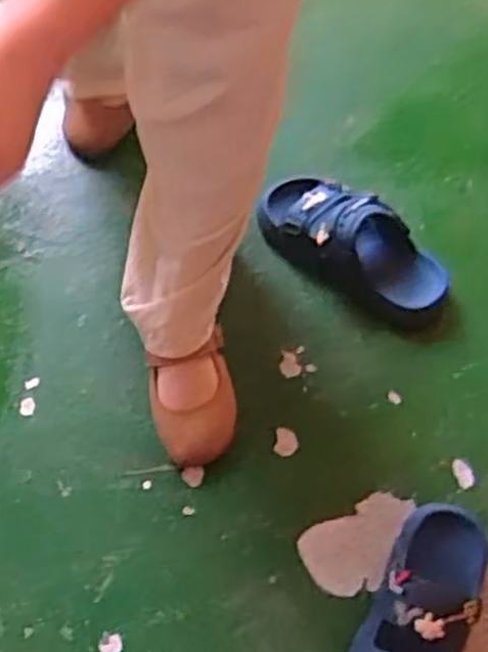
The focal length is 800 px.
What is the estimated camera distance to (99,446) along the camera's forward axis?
0.906m

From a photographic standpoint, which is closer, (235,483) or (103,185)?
(235,483)

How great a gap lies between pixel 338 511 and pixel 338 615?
11.0 centimetres

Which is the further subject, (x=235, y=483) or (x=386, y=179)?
(x=386, y=179)

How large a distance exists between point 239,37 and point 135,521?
0.505 m

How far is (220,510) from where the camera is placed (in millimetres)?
865

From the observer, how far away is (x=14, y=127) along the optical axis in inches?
17.34

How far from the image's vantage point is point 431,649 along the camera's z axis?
739 mm

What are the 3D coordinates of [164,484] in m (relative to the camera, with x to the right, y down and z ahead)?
(-0.089, 0.178, 0.882)

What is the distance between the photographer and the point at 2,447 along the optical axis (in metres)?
0.898

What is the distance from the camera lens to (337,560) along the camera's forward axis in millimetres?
845

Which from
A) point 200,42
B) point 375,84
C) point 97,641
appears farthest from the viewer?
point 375,84

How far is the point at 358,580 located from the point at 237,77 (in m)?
0.516

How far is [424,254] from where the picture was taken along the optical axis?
0.972 metres

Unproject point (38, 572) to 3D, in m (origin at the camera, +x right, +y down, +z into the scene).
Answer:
(-0.222, 0.267, 0.839)

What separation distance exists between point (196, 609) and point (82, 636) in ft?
0.406

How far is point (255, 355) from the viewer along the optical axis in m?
0.945

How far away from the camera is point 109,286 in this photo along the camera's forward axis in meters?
1.006

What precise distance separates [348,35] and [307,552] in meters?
0.938

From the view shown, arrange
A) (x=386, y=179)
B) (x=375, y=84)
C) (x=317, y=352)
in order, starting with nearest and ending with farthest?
(x=317, y=352) → (x=386, y=179) → (x=375, y=84)

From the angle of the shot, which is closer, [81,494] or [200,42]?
[200,42]

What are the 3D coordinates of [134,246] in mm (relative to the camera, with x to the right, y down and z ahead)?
(-119, -86, 868)

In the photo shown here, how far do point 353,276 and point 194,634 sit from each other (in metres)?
0.434
